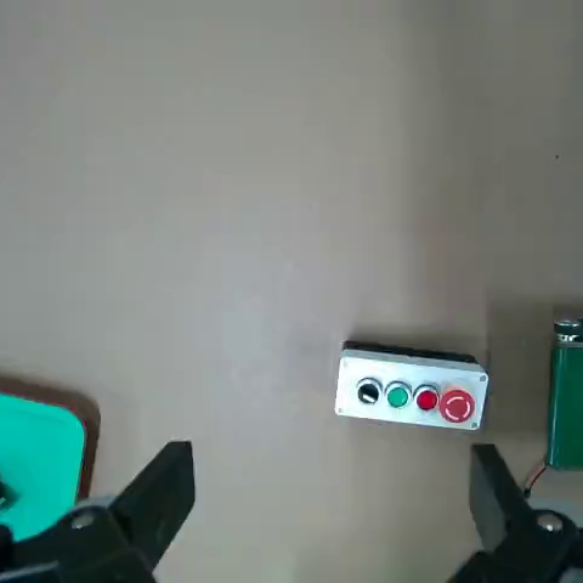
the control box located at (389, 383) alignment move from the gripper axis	right by 3.5 cm, then down by 9.3 cm
